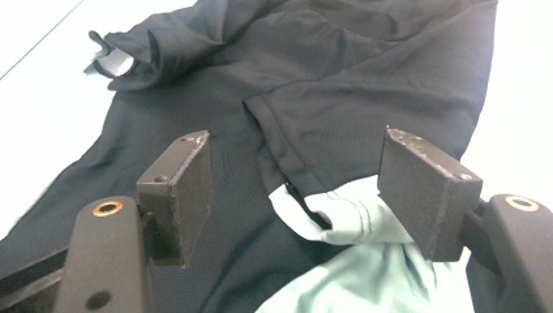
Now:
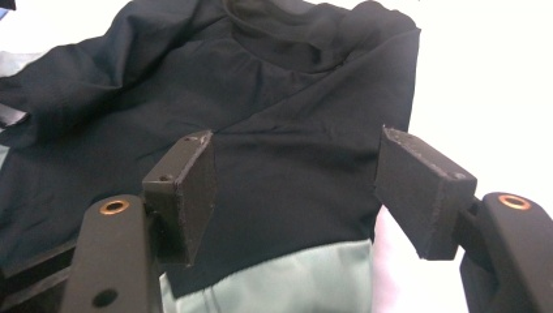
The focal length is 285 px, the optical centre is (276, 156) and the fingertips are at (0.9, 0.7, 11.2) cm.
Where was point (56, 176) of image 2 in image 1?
[157, 119]
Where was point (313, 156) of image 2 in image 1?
[404, 102]
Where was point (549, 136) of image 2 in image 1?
out of view
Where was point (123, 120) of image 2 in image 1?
[219, 73]
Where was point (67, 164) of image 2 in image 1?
[168, 109]
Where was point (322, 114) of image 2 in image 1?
[406, 71]
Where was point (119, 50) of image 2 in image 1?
[218, 13]
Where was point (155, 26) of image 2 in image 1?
out of view
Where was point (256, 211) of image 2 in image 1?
[356, 142]
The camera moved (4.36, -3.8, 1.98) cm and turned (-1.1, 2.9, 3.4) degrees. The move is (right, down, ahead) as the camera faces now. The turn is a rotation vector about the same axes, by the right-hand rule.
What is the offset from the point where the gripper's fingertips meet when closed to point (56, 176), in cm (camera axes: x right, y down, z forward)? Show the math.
Same point in image 1: (157, 119)
Lens distortion: small
Corrected for the turn = (157, 119) rotated by (1.1, -2.9, -3.4) degrees = (137, 120)
Disparity in x = 137 - 56 = 81 px
Pixels from centre = 137 - 276 = -139 px
Depth = (focal length * move right - pixels from centre * move ahead) / disparity = (285 * 4.36 - (-139) * 1.98) / 81 = (1242.6 - (-275.22)) / 81 = 1517.82 / 81 = 18.7 cm
Right of the camera: about -14.6 cm
Down from the camera: about 1.4 cm
From the fingertips = (right, down, depth) - fingertips = (-14.6, 1.4, 18.7) - (0.9, 0.7, 11.2) = (-15.5, 0.7, 7.5) cm
Would closing now pinch that exact spot? no
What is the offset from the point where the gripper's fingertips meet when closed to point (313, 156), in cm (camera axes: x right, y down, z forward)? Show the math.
Same point in image 1: (404, 102)
Lens distortion: small
Corrected for the turn = (404, 102) rotated by (1.1, -2.9, -3.4) degrees = (384, 91)
Disparity in x = 384 - 313 = 71 px
Pixels from centre = 384 - 276 = 108 px
Depth = (focal length * move right - pixels from centre * move ahead) / disparity = (285 * 4.36 - 108 * 1.98) / 71 = (1242.6 - 213.84) / 71 = 1028.76 / 71 = 14.5 cm
Right of the camera = (x - centre x) * depth / focal length = (313 - 276) * 14.5 / 285 = 1.9 cm
Down from the camera = (y - centre y) * depth / focal length = (156 - 156) * 14.5 / 285 = 0.0 cm
From the fingertips = (right, down, depth) - fingertips = (1.9, 0.0, 14.5) - (0.9, 0.7, 11.2) = (1.0, -0.7, 3.3) cm
Would closing now pinch that exact spot? no
